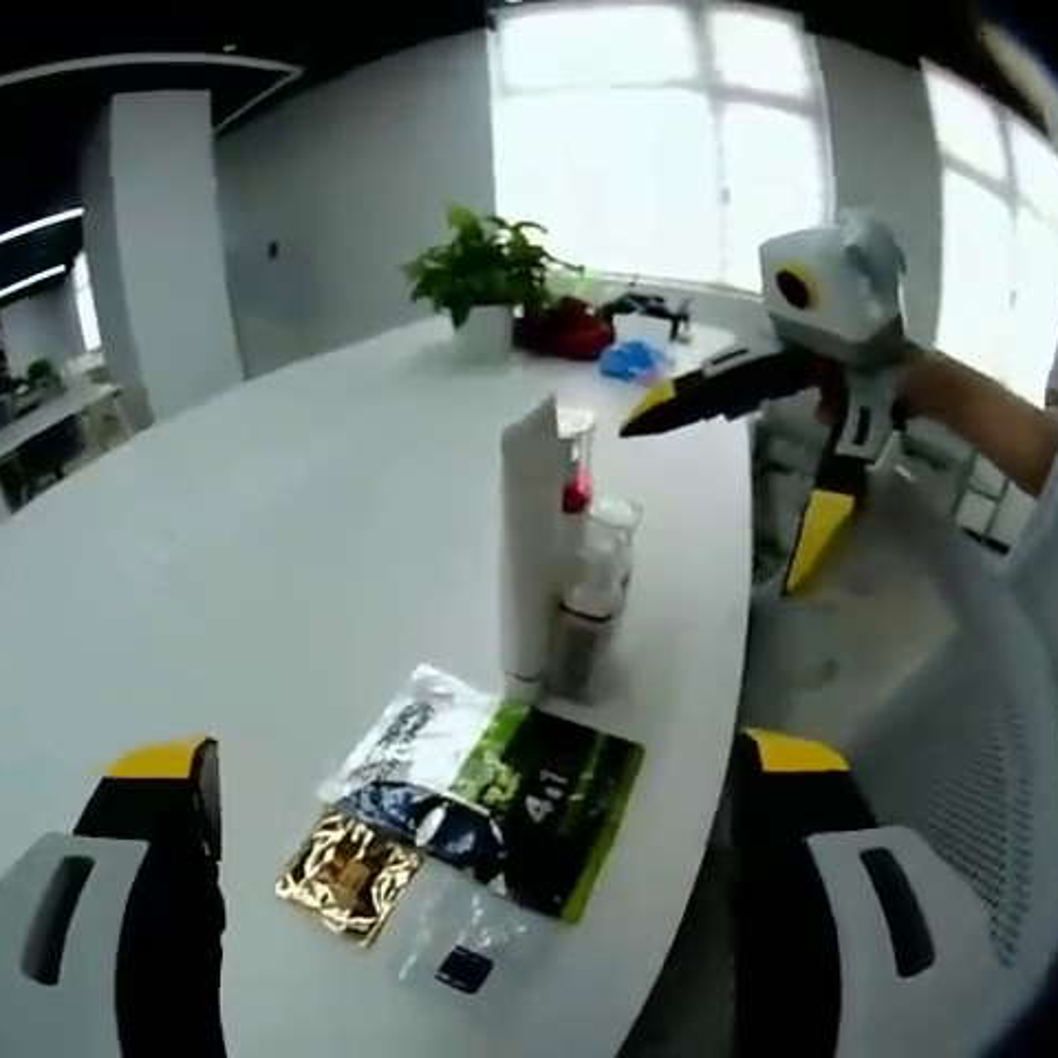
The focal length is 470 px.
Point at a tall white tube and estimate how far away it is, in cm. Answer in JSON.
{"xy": [532, 450], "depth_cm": 18.6}
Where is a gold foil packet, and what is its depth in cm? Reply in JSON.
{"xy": [351, 876], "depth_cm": 19.5}
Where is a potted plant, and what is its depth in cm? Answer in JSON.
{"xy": [488, 274], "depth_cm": 86.4}
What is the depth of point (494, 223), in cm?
93.5
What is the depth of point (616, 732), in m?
0.259
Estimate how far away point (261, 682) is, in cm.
30.9
